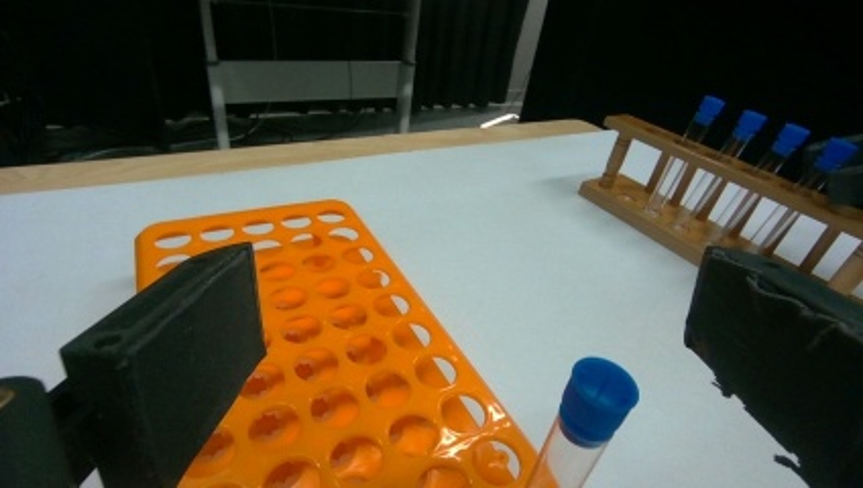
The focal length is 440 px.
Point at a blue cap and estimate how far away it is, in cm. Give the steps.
Location: (601, 393)
Endpoints: (568, 435), (618, 366)
Size in pixels = sqrt((618 - 568)^2 + (435 - 366)^2) = 85 px
Real size ≈ 2.2 cm
Depth = focal length * real size / size in pixels = 440 * 2.2 / 85 = 11.4 cm
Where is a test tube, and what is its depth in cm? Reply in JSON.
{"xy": [711, 106], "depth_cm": 36.3}
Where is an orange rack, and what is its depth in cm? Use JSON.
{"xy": [367, 409], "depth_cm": 17.0}
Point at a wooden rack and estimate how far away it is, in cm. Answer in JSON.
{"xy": [615, 192], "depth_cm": 45.4}
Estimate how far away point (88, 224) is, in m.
0.318
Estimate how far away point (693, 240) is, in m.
0.391
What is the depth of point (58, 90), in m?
1.531
